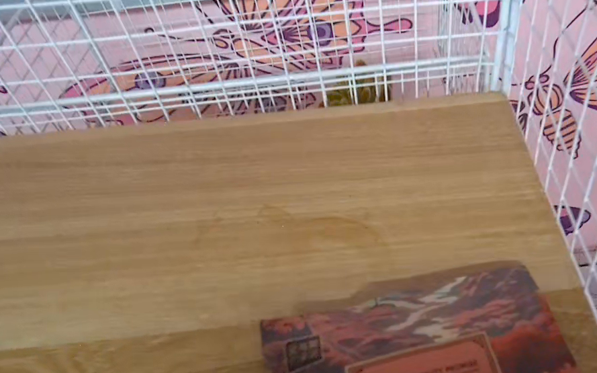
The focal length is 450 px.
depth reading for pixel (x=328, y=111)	8 in.
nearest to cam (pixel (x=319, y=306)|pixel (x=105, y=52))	Pixel (x=319, y=306).
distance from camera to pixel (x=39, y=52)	18 in.
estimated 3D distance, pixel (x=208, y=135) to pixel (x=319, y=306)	4 in.
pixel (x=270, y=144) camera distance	7 in.
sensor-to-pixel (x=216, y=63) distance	17 in.
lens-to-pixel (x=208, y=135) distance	8 in.
